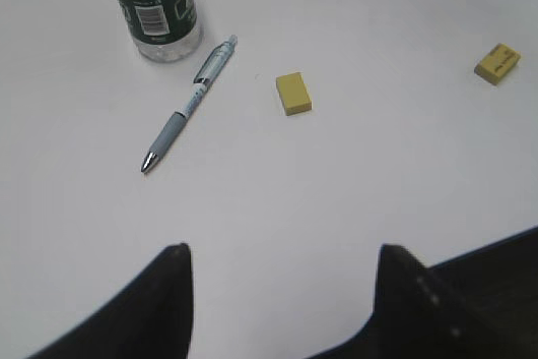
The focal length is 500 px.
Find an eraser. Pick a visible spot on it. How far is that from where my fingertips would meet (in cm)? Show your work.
Where the fingertips would meet: pixel (280, 279), depth ≈ 12.0 cm
Eraser: pixel (292, 91), depth ≈ 40.3 cm
Forward = object depth - fingertip depth = 40.3 - 12.0 = 28.3 cm
Right of the fingertips ≈ 1.6 cm
Down from the fingertips ≈ -7.7 cm
Straight-line distance = √(forward² + right² + down²) = √(28.3² + 1.6² + (-7.7)²) = 29.4 cm
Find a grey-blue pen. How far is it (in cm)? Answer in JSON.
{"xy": [220, 55], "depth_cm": 43.3}
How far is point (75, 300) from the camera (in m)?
0.334
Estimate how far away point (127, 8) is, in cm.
38.6
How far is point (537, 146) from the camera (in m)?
0.383
